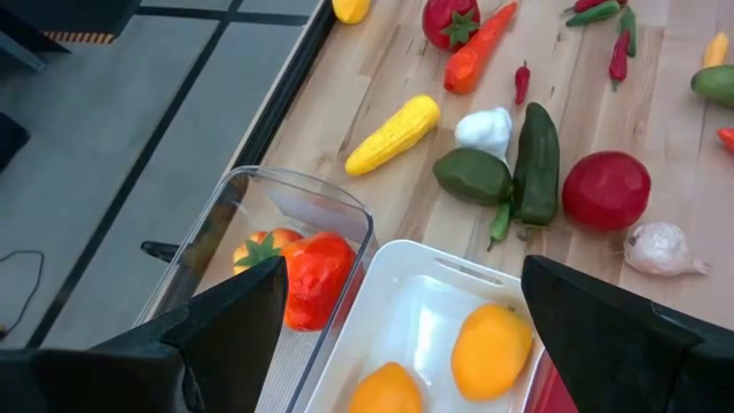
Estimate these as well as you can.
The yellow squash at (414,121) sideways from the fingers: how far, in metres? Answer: 0.035 m right
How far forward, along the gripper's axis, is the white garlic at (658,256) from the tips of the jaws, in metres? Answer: ~0.161 m
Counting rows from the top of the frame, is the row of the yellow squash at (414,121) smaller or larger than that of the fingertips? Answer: smaller
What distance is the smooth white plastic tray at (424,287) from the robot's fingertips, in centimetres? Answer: ~24.9 cm
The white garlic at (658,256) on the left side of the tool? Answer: no
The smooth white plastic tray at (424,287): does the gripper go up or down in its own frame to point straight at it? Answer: down
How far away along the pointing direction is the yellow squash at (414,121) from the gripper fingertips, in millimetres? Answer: ~304 mm
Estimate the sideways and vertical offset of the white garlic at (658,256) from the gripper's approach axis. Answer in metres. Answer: 0.213 m right, then 0.076 m down
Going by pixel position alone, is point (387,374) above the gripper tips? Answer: no
